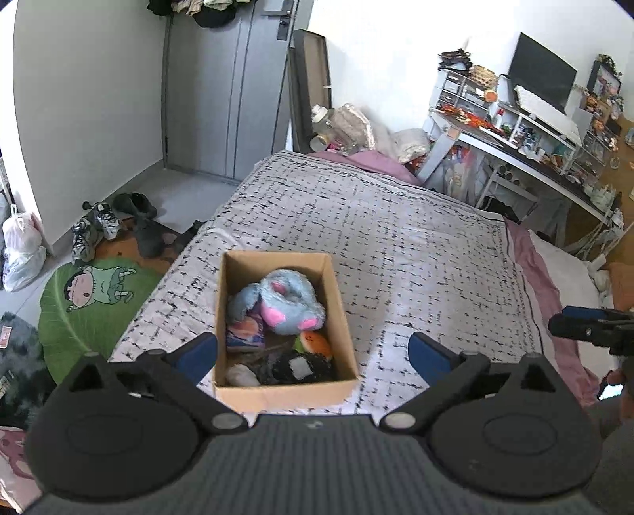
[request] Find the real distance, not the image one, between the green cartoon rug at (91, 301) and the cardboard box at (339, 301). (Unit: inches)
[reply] Around 39.1in
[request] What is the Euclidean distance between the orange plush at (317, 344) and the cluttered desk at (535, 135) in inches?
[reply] Around 55.2in
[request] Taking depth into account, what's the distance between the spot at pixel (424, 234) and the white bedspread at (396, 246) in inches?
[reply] Around 4.1in
